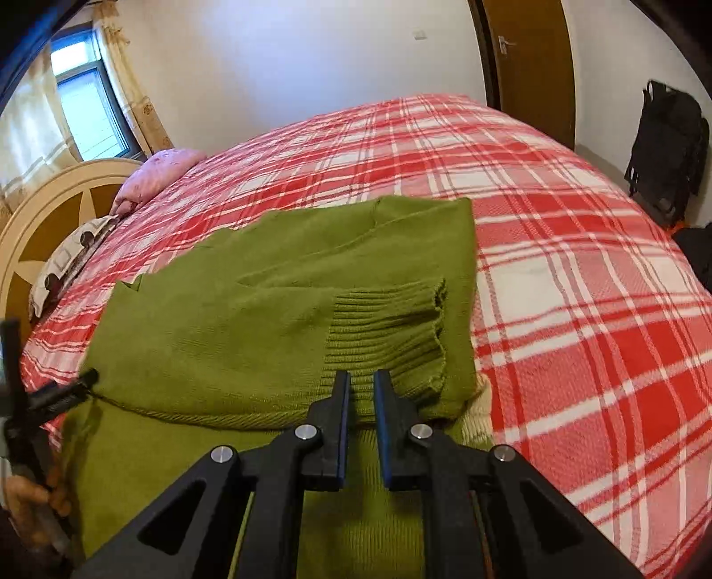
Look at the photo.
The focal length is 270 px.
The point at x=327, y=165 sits 16 in from the camera.
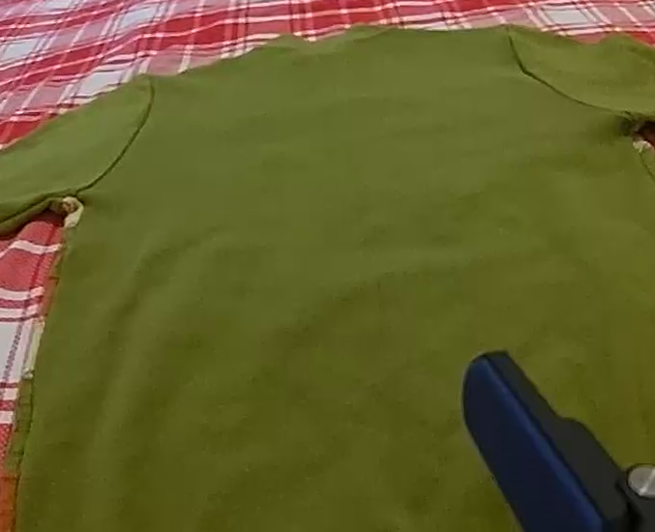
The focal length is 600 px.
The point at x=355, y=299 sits 12 in from the camera.
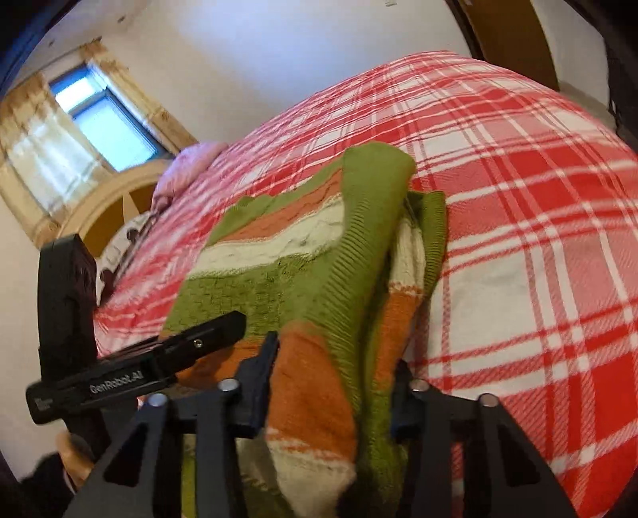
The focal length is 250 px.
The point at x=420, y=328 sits 4 in from the camera.
